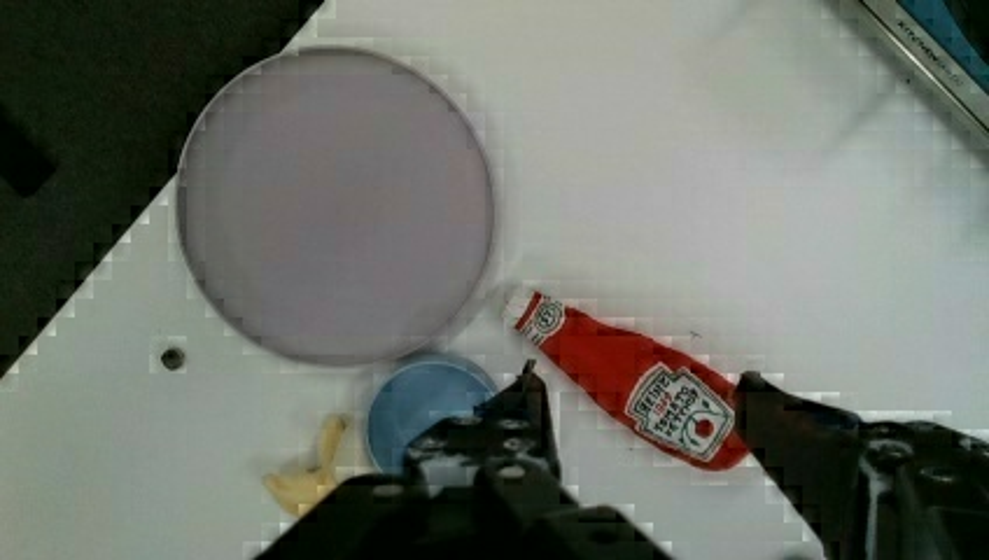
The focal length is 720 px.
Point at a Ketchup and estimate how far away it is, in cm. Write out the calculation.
Location: (635, 383)
Edge pixels: (614, 416), (657, 344)
Size in the image = √((657 - 614)² + (416 - 344)²) = 84 px
True size ≈ 6.4 cm
Depth = focal length · true size / size in the image = 720 · 6.4 / 84 = 54.9 cm
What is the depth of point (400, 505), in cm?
9.8
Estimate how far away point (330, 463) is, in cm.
55.5
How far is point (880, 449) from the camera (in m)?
0.13
